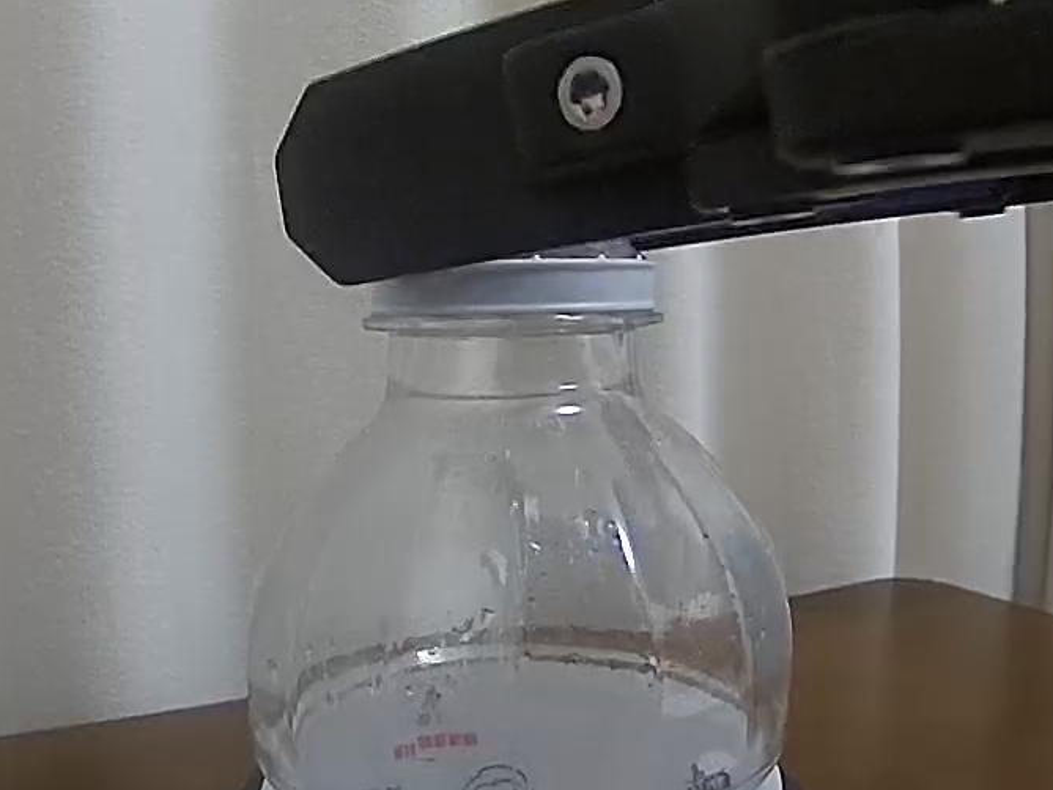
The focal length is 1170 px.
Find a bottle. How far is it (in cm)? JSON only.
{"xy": [518, 628], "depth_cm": 9.7}
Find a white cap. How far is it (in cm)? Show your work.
Position in the image: (587, 280)
Edge pixels: (371, 291), (656, 284)
Apparent span = √((656 - 371)² + (291 - 284)²) = 285 px
True span ≈ 2.6 cm
Depth = focal length × true span / apparent span = 1170 × 2.6 / 285 = 10.7 cm
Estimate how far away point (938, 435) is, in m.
0.665
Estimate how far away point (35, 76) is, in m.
0.412
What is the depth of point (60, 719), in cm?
46.3
